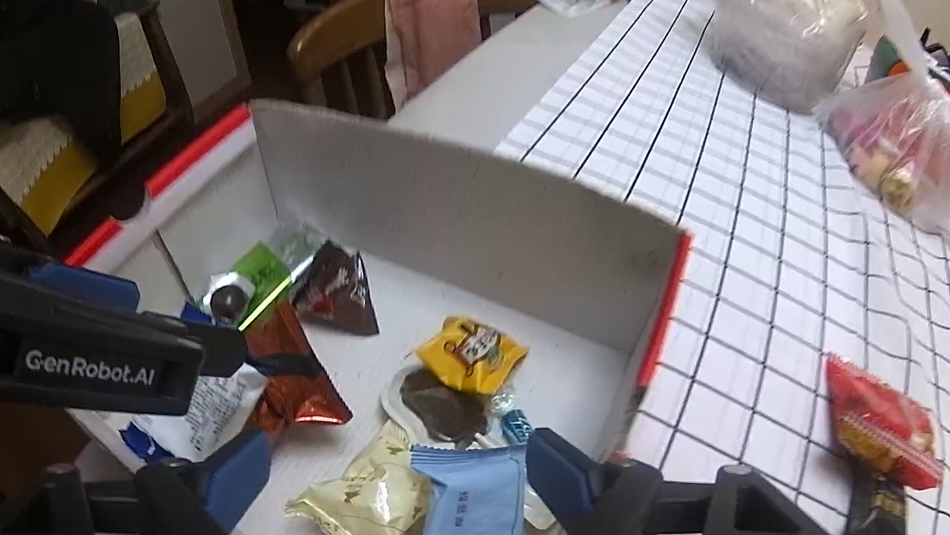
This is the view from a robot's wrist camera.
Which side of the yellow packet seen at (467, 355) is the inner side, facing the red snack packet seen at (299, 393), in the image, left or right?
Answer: left
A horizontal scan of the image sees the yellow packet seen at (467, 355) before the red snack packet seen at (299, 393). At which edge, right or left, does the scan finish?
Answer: left
